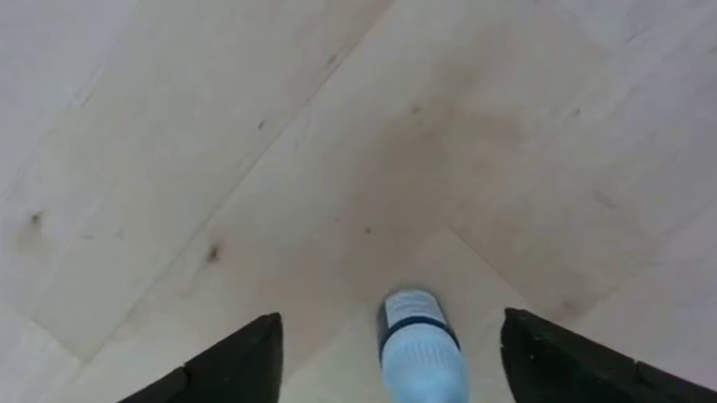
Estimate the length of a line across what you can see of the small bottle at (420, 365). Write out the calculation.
Real size: about 1.8 cm
Edges: (381, 370), (464, 361)
Size in the image = sqrt((464 - 381)^2 + (370 - 361)^2) = 83 px
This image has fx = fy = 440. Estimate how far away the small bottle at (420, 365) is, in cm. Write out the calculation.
Distance from the camera = focal length * real size / size in the image = 440 * 1.8 / 83 = 9.5 cm
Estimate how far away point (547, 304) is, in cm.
12.1
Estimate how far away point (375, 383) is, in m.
0.130
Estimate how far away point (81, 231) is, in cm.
12.4
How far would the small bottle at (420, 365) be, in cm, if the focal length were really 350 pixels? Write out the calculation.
Distance from the camera = focal length * real size / size in the image = 350 * 1.8 / 83 = 7.6 cm
